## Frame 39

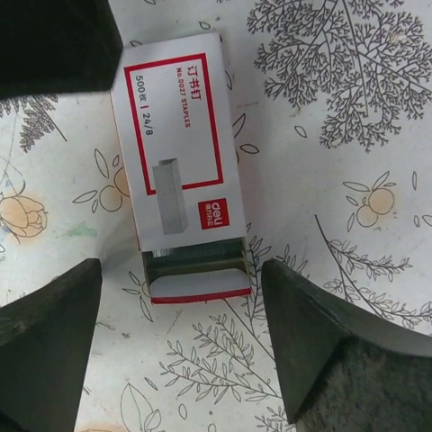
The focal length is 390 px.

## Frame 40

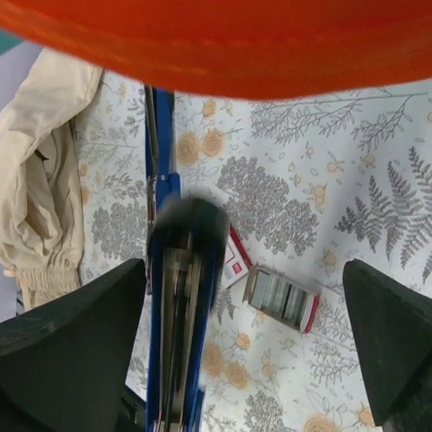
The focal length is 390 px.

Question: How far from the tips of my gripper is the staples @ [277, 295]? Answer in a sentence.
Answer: Right now, the staples @ [277, 295] is 23.3 cm from the gripper tips.

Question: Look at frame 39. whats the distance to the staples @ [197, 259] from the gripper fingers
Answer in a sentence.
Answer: Measured from the fingertips, the staples @ [197, 259] is 0.7 cm away.

